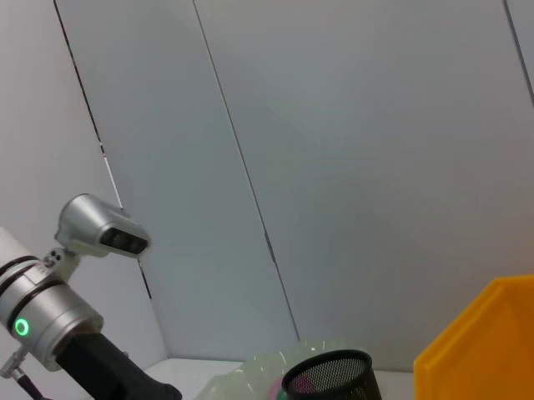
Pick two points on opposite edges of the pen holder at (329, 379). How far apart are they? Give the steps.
Actual size: about 8.4 cm
Opposite edges: (285, 374), (374, 374)
Apparent size = 374 - 285 = 89 px
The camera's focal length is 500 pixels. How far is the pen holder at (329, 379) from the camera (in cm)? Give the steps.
Depth = focal length * actual size / apparent size = 500 * 8.4 / 89 = 47.2 cm
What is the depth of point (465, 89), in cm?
50.4
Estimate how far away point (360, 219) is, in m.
0.627
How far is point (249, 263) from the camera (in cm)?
79.7
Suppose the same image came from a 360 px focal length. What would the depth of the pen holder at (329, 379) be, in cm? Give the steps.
Depth = focal length * actual size / apparent size = 360 * 8.4 / 89 = 34.0 cm
